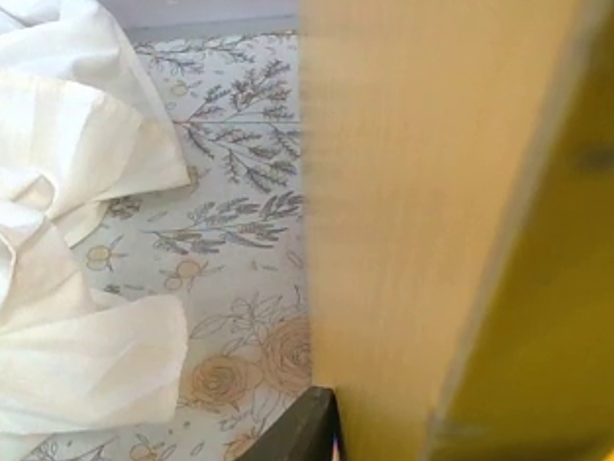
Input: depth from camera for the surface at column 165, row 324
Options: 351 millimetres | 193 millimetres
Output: 351 millimetres
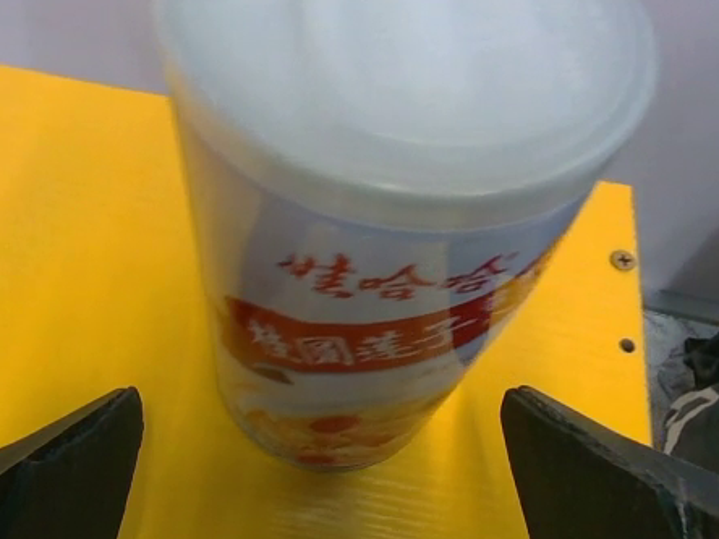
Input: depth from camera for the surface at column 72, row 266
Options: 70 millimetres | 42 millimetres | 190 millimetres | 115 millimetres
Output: 190 millimetres
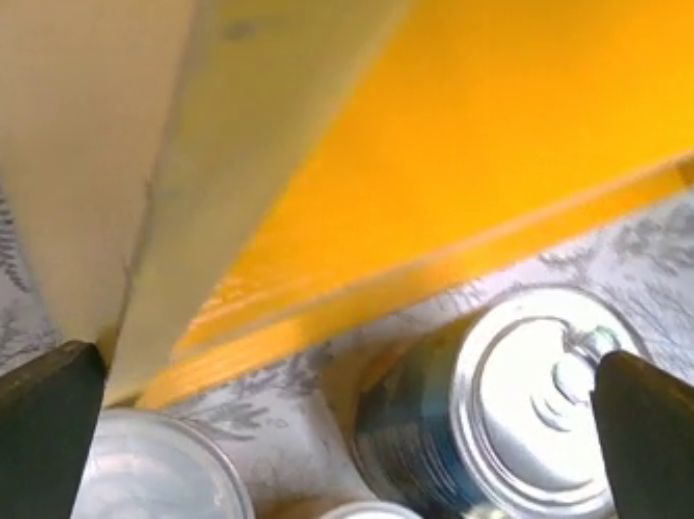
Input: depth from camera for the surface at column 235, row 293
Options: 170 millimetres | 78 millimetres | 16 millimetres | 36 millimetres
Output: 170 millimetres
